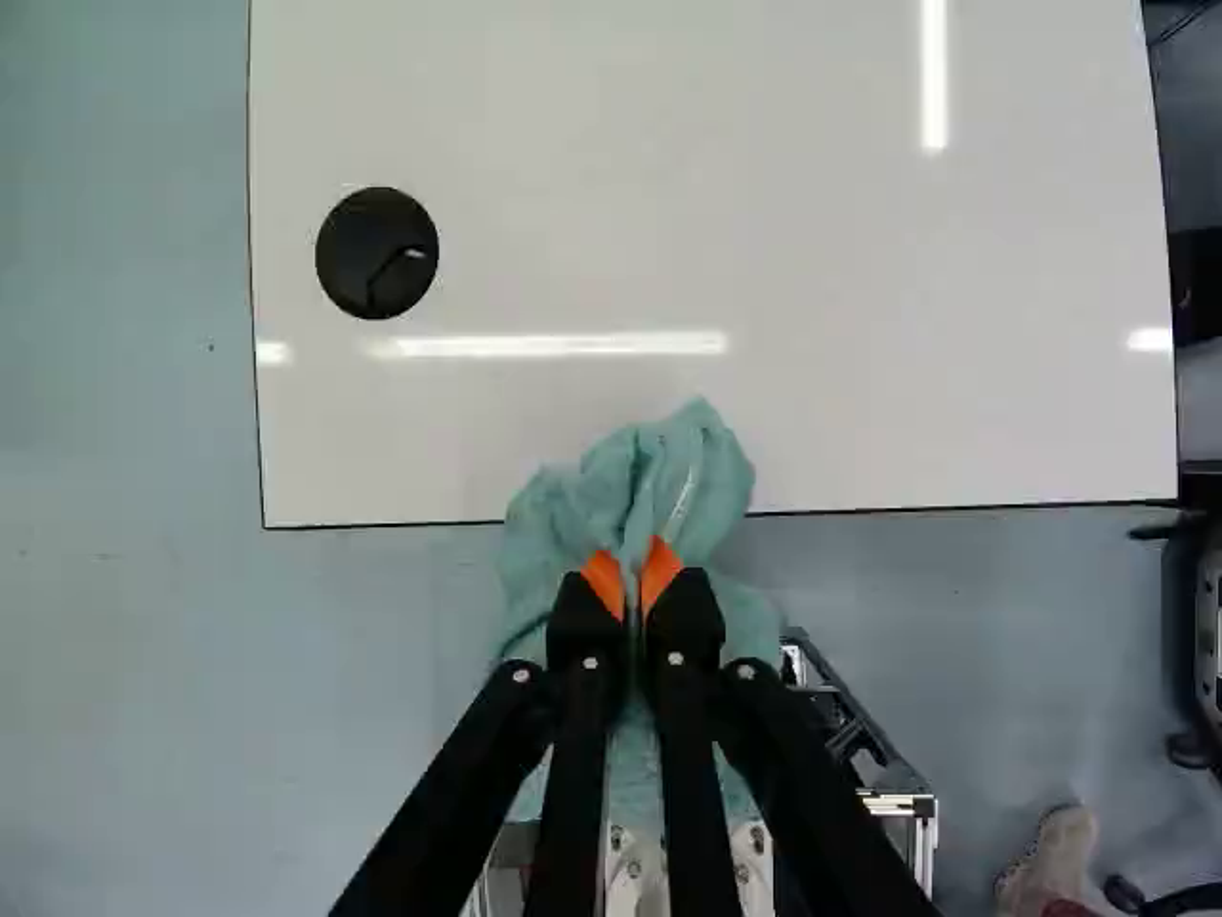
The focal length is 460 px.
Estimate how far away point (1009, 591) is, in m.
1.01
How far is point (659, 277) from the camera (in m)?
0.29
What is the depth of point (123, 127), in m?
1.15
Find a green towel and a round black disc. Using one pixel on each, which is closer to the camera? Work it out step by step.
Green towel: pixel (673, 478), depth ≈ 17.8 cm
Round black disc: pixel (375, 249), depth ≈ 30.9 cm
Compare the depths: 17.8 < 30.9
Answer: green towel
